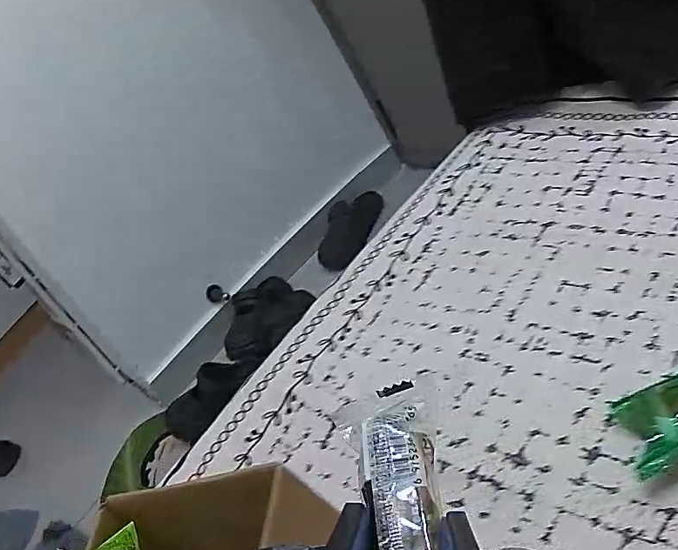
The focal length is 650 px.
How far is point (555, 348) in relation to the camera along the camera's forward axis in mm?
409

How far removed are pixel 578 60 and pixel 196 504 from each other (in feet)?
1.74

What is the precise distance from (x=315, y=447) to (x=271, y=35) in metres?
1.31

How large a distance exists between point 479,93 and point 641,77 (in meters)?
0.18

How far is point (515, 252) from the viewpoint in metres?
0.50

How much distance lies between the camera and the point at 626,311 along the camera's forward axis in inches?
15.65

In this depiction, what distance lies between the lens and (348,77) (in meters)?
1.70

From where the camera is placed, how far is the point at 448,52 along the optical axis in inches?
26.20

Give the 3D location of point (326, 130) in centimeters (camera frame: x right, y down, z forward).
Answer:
(-3.7, -38.0, 168.7)

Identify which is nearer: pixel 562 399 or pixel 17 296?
pixel 562 399

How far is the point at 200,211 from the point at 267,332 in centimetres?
34.5

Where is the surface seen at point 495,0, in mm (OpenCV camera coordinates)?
(143, -269, 577)

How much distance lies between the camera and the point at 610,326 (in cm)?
39.6

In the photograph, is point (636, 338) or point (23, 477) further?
point (23, 477)

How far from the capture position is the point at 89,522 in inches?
51.84

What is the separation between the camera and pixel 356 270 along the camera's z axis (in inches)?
23.71

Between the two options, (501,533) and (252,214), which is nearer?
(501,533)

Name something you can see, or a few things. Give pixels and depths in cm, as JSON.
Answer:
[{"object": "small dark green packet", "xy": [671, 432], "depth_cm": 28.3}, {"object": "dark snack", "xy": [398, 480], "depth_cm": 13.7}, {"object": "box", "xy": [213, 515], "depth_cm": 36.1}]
